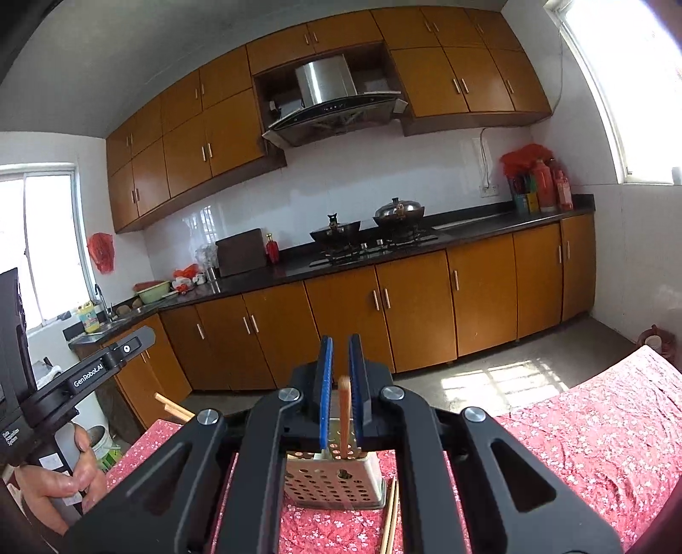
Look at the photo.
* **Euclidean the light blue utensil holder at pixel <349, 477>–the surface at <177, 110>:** Not in this picture.
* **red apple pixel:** Not visible.
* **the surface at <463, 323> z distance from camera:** 1.36 m.
